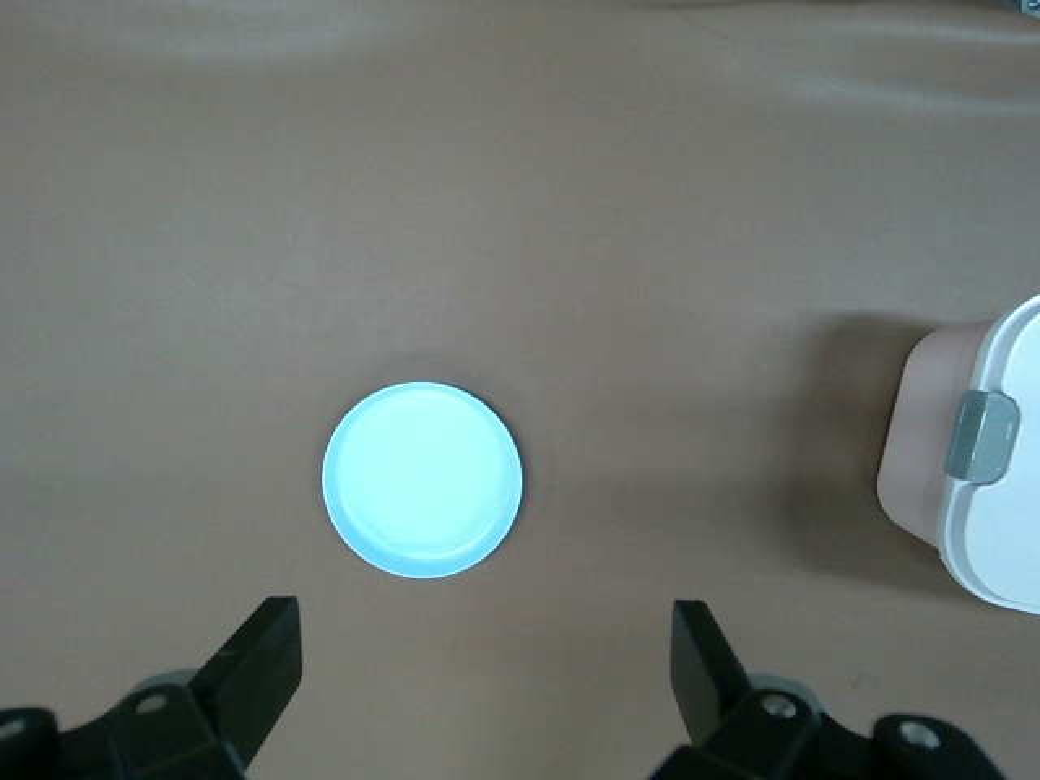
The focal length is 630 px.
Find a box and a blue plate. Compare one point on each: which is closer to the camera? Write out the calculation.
Box: pixel (975, 473), depth ≈ 44.6 cm
Blue plate: pixel (424, 483), depth ≈ 60.2 cm
Compare the depths: 44.6 < 60.2
Closer: box
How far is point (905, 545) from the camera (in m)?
0.61
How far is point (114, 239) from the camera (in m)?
0.59
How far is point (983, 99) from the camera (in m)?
0.58
